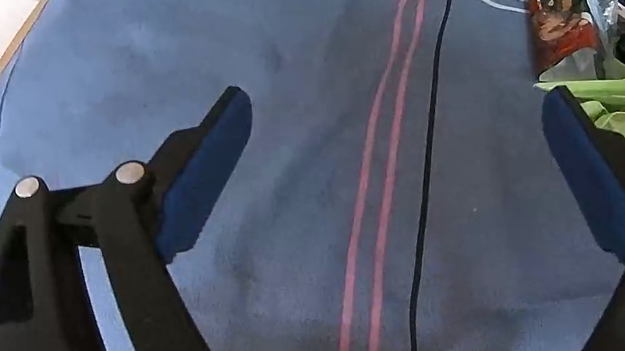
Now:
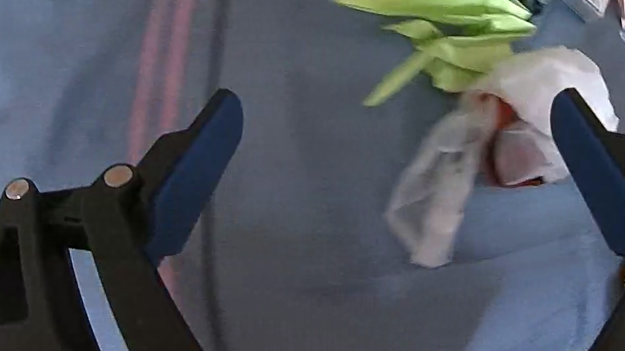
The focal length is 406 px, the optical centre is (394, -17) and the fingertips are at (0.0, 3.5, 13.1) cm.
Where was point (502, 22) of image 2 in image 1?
out of view
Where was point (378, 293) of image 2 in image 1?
[550, 314]
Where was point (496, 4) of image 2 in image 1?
out of view
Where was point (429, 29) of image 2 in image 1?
[599, 107]
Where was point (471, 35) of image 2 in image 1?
out of view
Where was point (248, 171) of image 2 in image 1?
[455, 223]
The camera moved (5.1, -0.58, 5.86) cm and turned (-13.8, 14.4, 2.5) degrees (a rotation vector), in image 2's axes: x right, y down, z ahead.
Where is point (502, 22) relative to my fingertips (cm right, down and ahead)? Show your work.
In image 1: out of view, so can't triangulate
Depth ≈ 18.7 cm
Right of the camera ≈ 5.1 cm
Down from the camera ≈ 1.9 cm
Offset = (right, down, depth) − fingertips = (5.1, 1.9, 18.7) − (0.0, 3.5, 13.1) = (5.1, -1.6, 5.6) cm
Is that point where the fingertips would close? no
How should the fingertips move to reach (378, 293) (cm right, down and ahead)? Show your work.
In image 1: (550, 314)
Lens distortion: too large to triangulate
Depth ≈ 13.8 cm
Right of the camera ≈ -0.7 cm
Down from the camera ≈ 13.5 cm
Offset = (right, down, depth) − fingertips = (-0.7, 13.5, 13.8) − (0.0, 3.5, 13.1) = (-0.7, 10.0, 0.7) cm
Is that point where the fingertips would close? no
